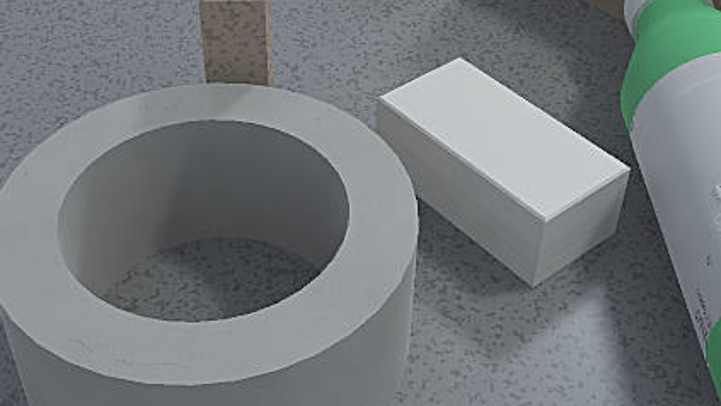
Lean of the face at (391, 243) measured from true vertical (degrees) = 90
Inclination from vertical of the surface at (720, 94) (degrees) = 67
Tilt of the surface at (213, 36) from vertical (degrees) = 0
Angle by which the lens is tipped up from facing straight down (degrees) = 47
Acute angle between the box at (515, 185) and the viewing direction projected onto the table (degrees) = 41
